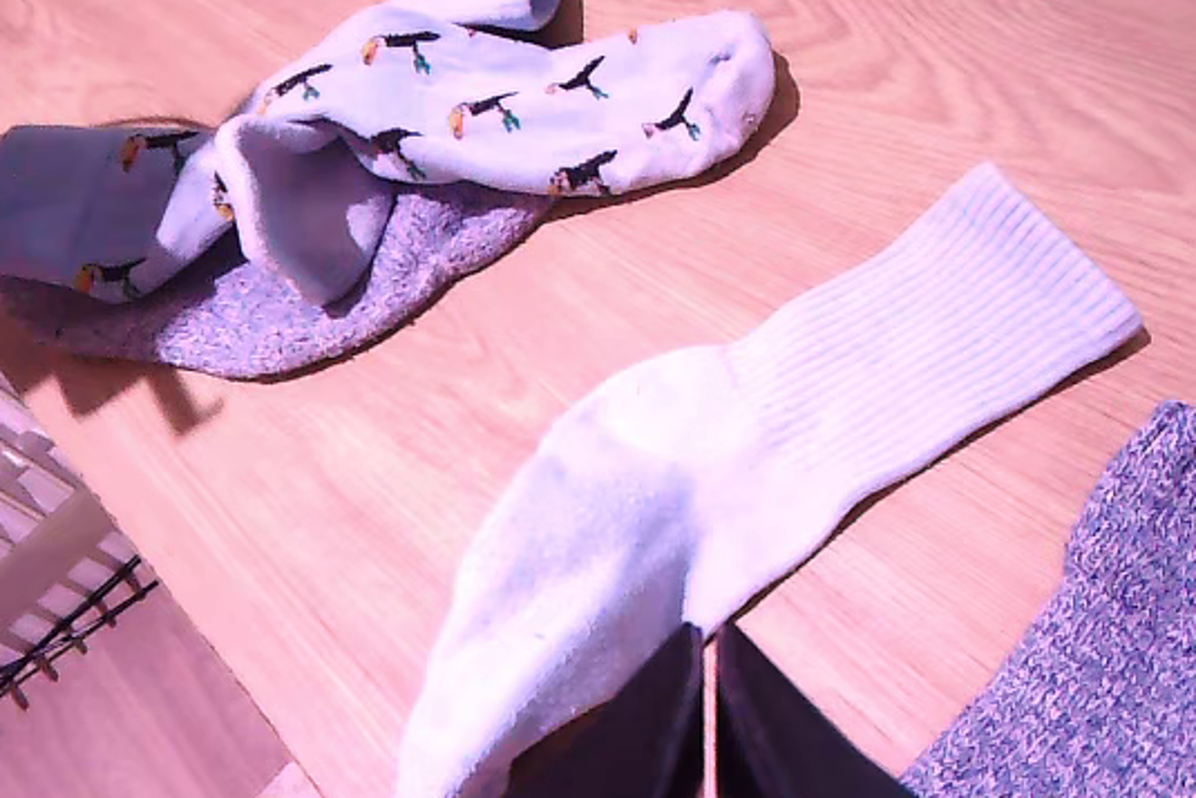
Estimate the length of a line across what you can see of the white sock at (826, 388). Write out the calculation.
Real size ~ 20.4 cm
Endpoints: (422, 687), (1050, 224)
Apparent size = sqrt((1050 - 422)**2 + (687 - 224)**2) = 780 px
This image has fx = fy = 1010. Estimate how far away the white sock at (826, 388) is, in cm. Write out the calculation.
Distance = focal length * real size / apparent size = 1010 * 20.4 / 780 = 26.4 cm
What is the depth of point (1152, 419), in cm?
23.7
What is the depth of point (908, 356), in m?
0.278
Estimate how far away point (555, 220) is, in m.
0.347
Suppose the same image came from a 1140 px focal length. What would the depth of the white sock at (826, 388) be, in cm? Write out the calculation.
Distance = focal length * real size / apparent size = 1140 * 20.4 / 780 = 29.8 cm
